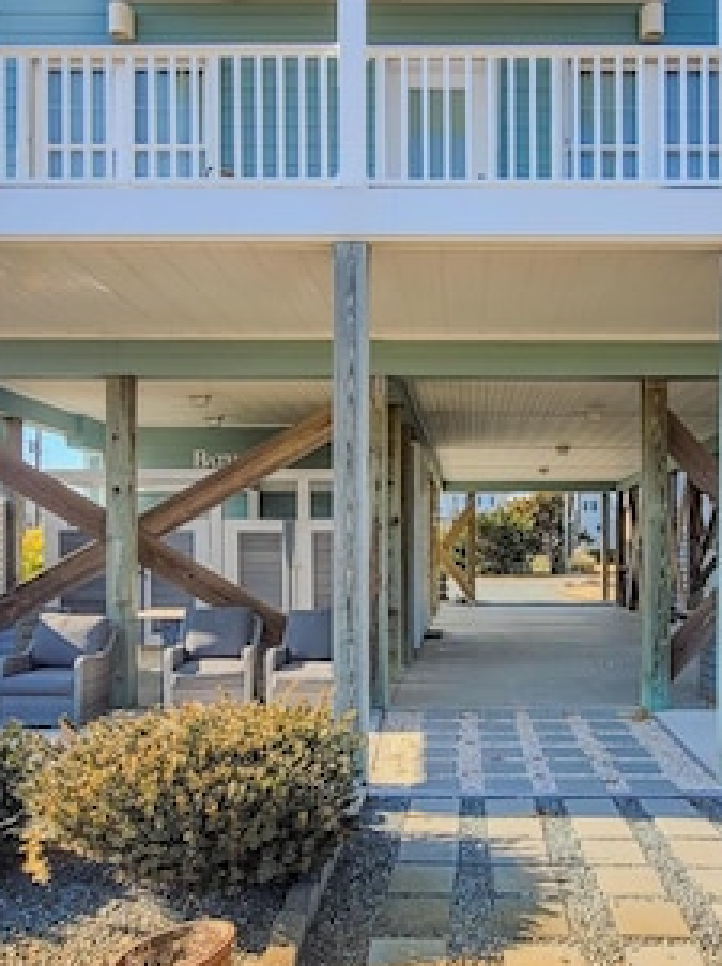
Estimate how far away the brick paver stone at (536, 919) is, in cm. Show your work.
Edge pixels: (493, 919), (568, 920)
True size ≈ 29.9 cm
Size in the image = sqrt((568 - 493)^2 + (920 - 919)^2) = 75 px
Focal length ≈ 970 px
Depth = focal length * true size / size in the image = 970 * 29.9 / 75 = 386.7 cm
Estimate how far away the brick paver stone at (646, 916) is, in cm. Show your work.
Edge pixels: (612, 917), (686, 920)
True size ≈ 29.7 cm
Size in the image = sqrt((686 - 612)^2 + (920 - 917)^2) = 74 px
Depth = focal length * true size / size in the image = 970 * 29.7 / 74 = 389.3 cm
